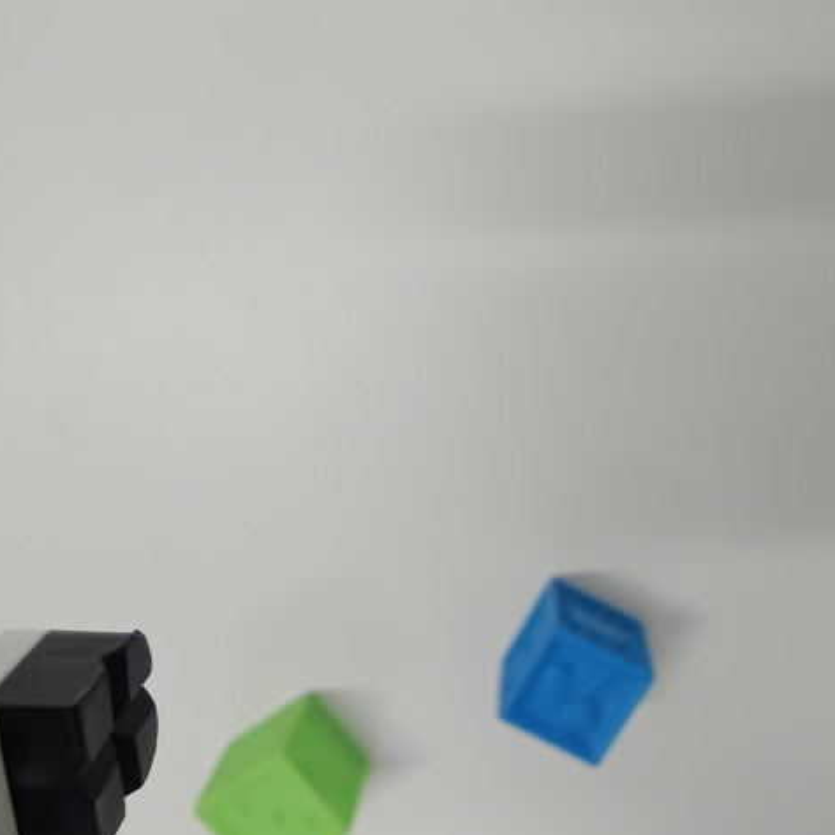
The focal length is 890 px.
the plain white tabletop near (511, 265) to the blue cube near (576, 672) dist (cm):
19
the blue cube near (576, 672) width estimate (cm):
7
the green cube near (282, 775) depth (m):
0.42
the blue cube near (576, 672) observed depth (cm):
41
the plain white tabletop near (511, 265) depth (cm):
41
